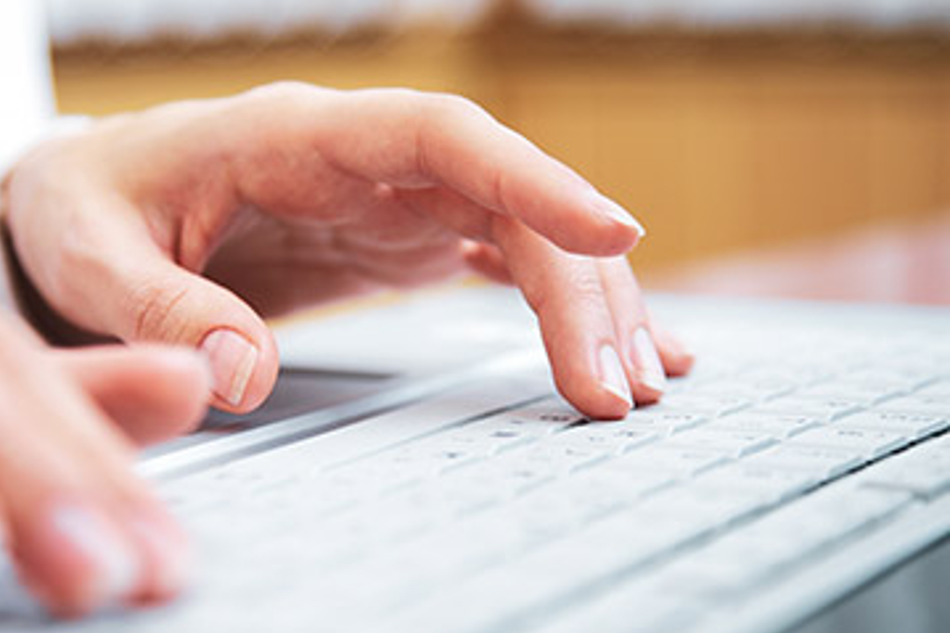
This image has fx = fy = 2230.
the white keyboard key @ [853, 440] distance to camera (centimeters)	41.2
